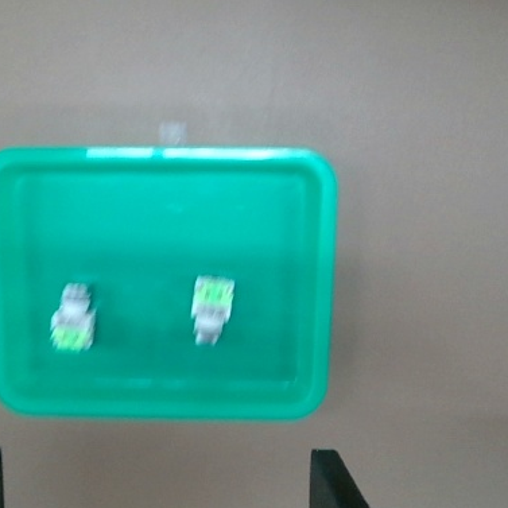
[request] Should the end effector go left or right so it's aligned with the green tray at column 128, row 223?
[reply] Left.
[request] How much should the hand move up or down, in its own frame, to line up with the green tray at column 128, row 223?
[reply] 0.071 meters up.
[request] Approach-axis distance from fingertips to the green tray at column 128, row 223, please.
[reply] 0.361 meters.
